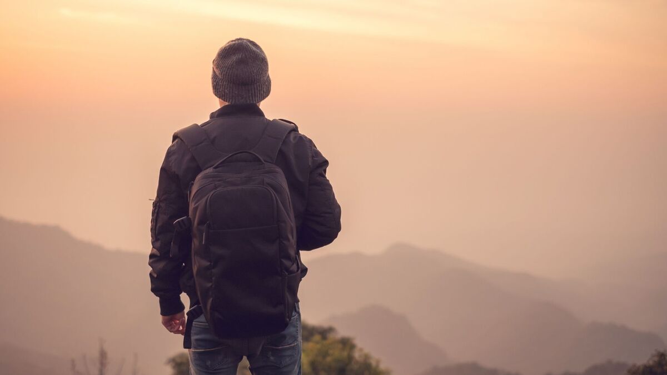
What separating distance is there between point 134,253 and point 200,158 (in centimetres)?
7421

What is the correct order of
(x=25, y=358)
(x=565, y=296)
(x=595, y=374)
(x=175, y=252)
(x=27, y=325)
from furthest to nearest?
(x=565, y=296) > (x=27, y=325) > (x=25, y=358) > (x=595, y=374) > (x=175, y=252)

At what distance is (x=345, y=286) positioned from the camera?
237ft

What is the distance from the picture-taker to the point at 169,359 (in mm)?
18984

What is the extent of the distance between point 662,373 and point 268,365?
13.5m

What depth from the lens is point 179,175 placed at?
2463 mm

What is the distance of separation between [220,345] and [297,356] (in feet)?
1.06

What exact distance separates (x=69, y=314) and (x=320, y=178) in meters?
65.2

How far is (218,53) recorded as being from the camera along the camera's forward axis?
261 centimetres

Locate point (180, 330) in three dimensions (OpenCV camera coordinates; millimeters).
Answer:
(-672, 627, 2744)

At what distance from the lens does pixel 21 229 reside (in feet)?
221

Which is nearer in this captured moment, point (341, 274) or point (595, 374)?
point (595, 374)

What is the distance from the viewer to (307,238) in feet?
8.74

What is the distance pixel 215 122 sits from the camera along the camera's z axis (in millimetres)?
2527

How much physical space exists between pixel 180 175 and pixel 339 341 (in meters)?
15.9

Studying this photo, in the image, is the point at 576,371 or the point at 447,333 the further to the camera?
the point at 447,333

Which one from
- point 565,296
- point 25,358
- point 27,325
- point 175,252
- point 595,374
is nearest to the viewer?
point 175,252

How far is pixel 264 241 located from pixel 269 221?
76 mm

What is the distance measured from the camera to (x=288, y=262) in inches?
94.3

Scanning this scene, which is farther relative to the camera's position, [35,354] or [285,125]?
[35,354]

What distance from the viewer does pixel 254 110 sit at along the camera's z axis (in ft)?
8.38

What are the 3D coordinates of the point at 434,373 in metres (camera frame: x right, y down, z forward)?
(8.81, 16.13, 54.34)

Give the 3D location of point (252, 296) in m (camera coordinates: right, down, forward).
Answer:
(-0.31, 0.41, 2.37)
